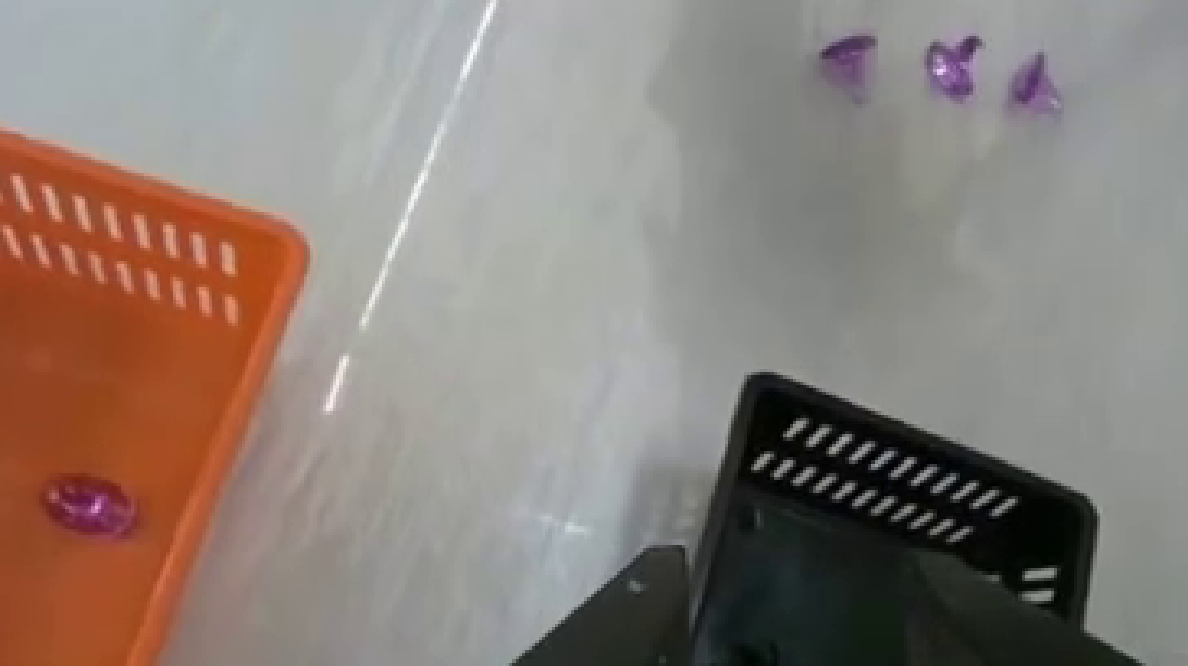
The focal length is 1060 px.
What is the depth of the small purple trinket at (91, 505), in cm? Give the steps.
Physical size ≈ 2.3 cm
Edge pixels: (43, 496), (136, 515)
Size in the image = √((136 − 43)² + (515 − 496)²) = 95 px
Depth = focal length × physical size / size in the image = 1060 × 2.3 / 95 = 25.7 cm
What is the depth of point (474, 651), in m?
0.30
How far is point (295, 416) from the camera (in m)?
0.30
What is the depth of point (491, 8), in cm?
35.5
